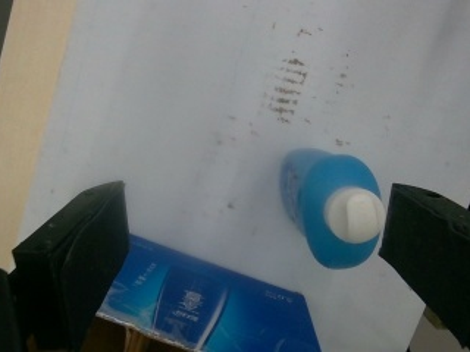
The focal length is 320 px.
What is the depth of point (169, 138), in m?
0.38
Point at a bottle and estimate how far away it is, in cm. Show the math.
Position in the image: (328, 182)
Opposite edges: (332, 154), (332, 267)
Apparent span = 267 - 154 = 113 px
Actual span ~ 7.9 cm
Depth = focal length * actual span / apparent span = 320 * 7.9 / 113 = 22.4 cm
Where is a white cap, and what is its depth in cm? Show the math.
Position in the image: (354, 211)
Opposite edges: (334, 193), (375, 234)
Apparent span = sqrt((375 - 334)**2 + (234 - 193)**2) = 58 px
Actual span ~ 3.2 cm
Depth = focal length * actual span / apparent span = 320 * 3.2 / 58 = 17.7 cm
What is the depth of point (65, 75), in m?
0.38
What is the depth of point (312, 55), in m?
0.36
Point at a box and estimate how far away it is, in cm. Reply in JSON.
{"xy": [190, 304], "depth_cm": 28.1}
